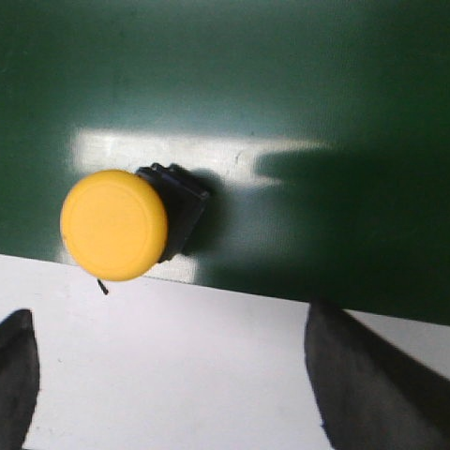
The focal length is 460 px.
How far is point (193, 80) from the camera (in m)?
0.214
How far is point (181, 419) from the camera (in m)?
0.309
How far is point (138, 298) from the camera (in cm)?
31.3
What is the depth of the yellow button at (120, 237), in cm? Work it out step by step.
Actual size ≈ 3.6 cm
Opposite edges: (89, 175), (139, 275)
Size in the image = √((139 - 89)² + (275 - 175)²) = 112 px
Depth = focal length · actual size / size in the image = 460 · 3.6 / 112 = 14.8 cm
